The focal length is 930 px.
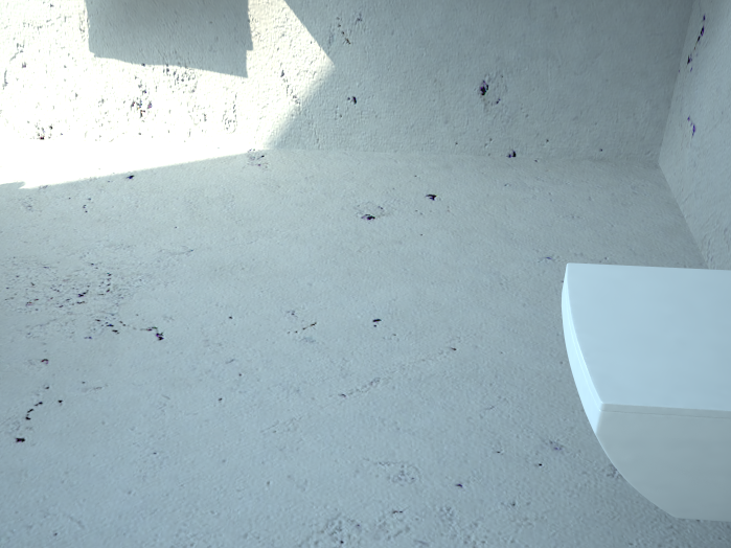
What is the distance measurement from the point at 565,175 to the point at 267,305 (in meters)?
0.91

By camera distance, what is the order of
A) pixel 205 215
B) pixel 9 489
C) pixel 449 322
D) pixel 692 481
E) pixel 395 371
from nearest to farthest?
1. pixel 692 481
2. pixel 9 489
3. pixel 395 371
4. pixel 449 322
5. pixel 205 215

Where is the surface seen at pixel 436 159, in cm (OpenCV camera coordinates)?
(18, -30, 241)

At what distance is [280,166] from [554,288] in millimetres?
799

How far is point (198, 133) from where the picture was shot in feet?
7.97

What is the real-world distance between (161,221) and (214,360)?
0.54m

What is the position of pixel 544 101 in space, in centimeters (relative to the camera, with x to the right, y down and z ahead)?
(44, -43, 234)

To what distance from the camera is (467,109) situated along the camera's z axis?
2362mm

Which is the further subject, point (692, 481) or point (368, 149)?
point (368, 149)

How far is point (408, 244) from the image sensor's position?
81.0 inches

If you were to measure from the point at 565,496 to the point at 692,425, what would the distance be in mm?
451

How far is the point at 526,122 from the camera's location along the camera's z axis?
2376 millimetres

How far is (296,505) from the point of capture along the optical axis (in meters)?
1.41

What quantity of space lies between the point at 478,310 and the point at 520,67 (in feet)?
2.43

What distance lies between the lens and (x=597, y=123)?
237 centimetres

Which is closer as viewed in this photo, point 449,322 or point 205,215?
point 449,322

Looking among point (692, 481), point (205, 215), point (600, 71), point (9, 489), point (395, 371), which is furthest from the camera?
point (600, 71)

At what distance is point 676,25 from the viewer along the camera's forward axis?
222 centimetres

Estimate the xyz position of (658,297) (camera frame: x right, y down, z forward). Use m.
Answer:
(0.37, 0.03, 1.20)

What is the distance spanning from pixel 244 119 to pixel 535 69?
75 centimetres

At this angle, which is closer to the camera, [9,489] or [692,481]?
[692,481]

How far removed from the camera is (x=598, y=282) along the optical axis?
1226mm

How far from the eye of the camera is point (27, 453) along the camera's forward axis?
148 centimetres
